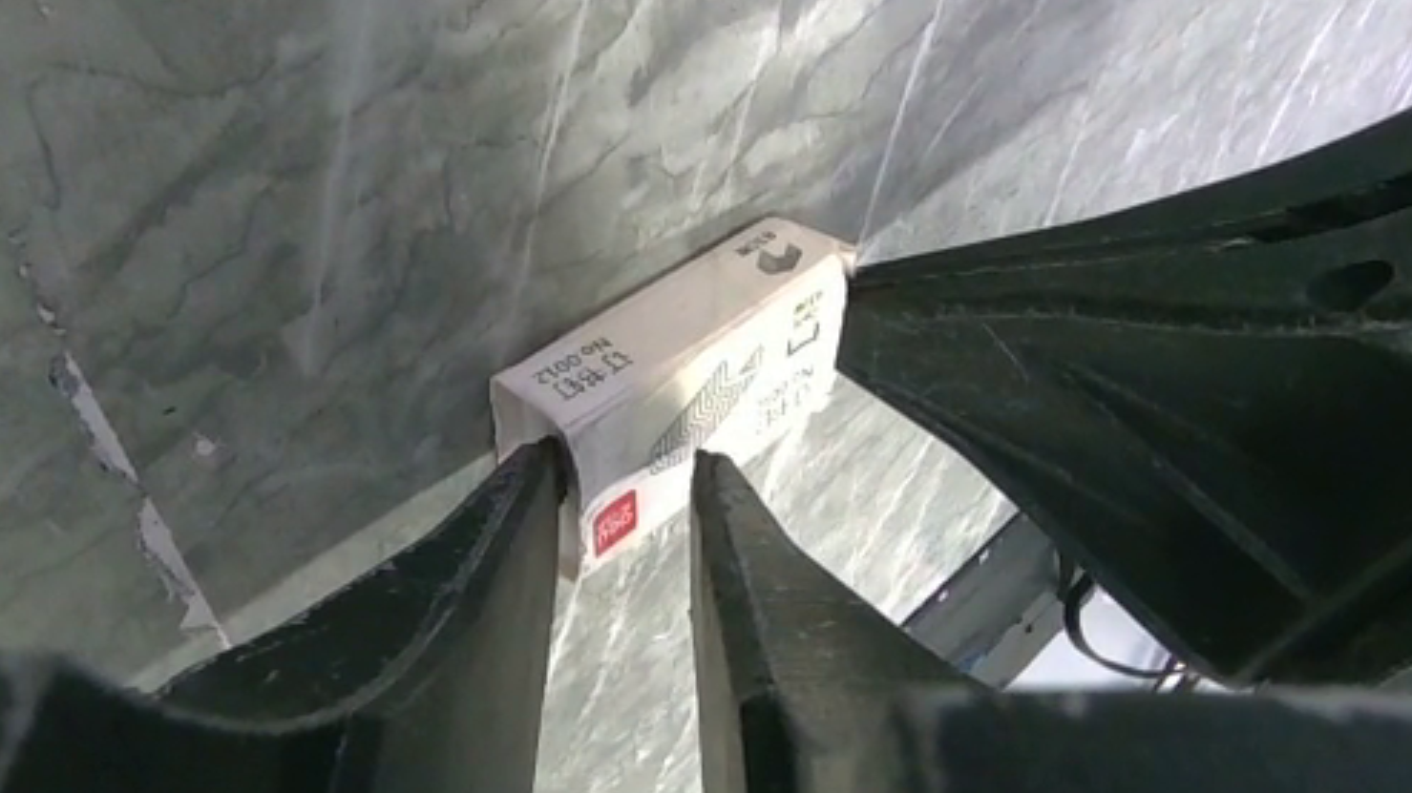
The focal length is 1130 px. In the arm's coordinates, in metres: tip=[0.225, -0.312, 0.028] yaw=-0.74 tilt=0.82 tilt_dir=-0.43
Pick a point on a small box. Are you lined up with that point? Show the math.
Small box: at (714, 359)
Spot straight below the gripper: (618, 464)
Offset right in the picture ≈ 0.017 m
Offset up in the picture ≈ 0.008 m
Picture right, in the arm's axes = (cos(yaw), sin(yaw)) = (cos(-0.74), sin(-0.74)) = (0.738, -0.674)
Picture up, in the arm's axes = (-sin(yaw), cos(yaw)) = (0.674, 0.738)
Move = offset right · picture right + offset up · picture up = 0.017 · (0.738, -0.674) + 0.008 · (0.674, 0.738) = (0.018, -0.006) m
Goal = tip + move = (0.225, -0.312) + (0.018, -0.006) = (0.243, -0.318) m
Distance to move = √(0.018² + (-0.006)²) = 0.019 m
Lined up (within 0.02 m)? 0.019 < 0.02, so yes
